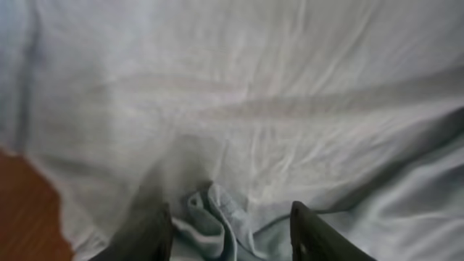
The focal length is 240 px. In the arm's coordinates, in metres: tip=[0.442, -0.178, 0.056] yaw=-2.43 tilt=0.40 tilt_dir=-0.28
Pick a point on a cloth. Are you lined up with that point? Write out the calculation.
Cloth: pixel (270, 96)
Where the gripper would land: (252, 171)
Error right in the picture: about 0.011 m
Error up in the picture: about 0.049 m
Picture right, in the arm's axes = (cos(yaw), sin(yaw)) = (cos(-2.43), sin(-2.43)) = (-0.757, -0.653)
Picture up, in the arm's axes = (-sin(yaw), cos(yaw)) = (0.653, -0.757)
Move = error right * picture right + error up * picture up = 0.011 * (-0.757, -0.653) + 0.049 * (0.653, -0.757) = (0.024, -0.044) m
Goal = tip + move = (0.442, -0.178) + (0.024, -0.044) = (0.466, -0.222) m
Distance to move = sqrt(0.024^2 + (-0.044)^2) = 0.050 m
Lined up (within 0.02 m)? 0.050 >= 0.02, so no
